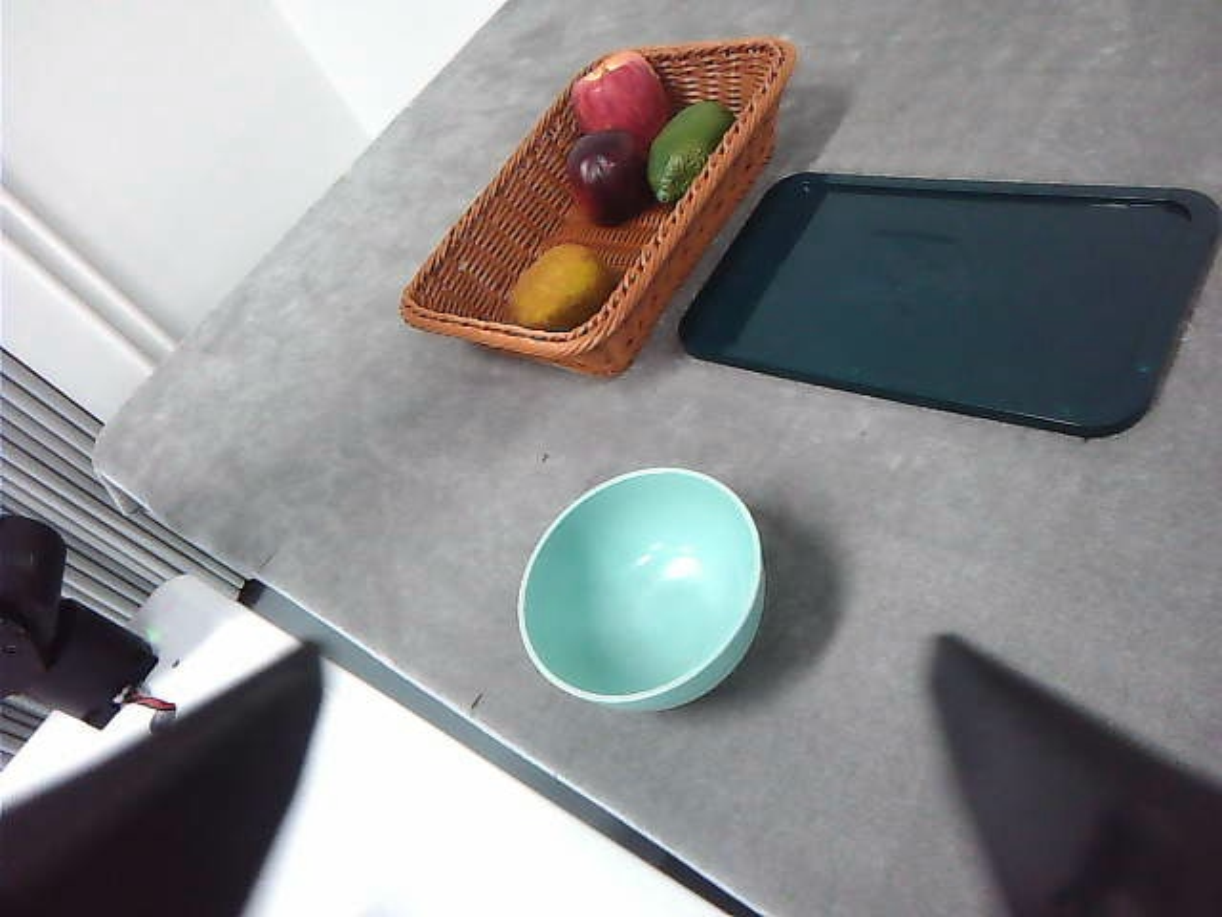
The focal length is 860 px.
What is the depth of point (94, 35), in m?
1.264
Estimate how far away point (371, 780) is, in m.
0.457
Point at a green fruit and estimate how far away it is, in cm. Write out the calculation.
Pixel: (688, 149)
Edges: (651, 189), (717, 104)
Apparent size = sqrt((717 - 651)^2 + (189 - 104)^2) = 108 px
Actual size: about 7.1 cm
Depth = focal length * actual size / apparent size = 860 * 7.1 / 108 = 56.5 cm
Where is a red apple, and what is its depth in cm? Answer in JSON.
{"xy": [623, 92], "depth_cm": 62.6}
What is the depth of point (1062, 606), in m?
0.367
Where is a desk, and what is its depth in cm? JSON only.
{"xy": [384, 419], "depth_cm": 63.4}
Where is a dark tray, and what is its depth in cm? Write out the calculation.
Pixel: (953, 298)
Edges: (736, 238), (1186, 323)
Apparent size = sqrt((1186 - 736)^2 + (323 - 238)^2) = 458 px
Actual size: about 27.0 cm
Depth = focal length * actual size / apparent size = 860 * 27.0 / 458 = 50.7 cm
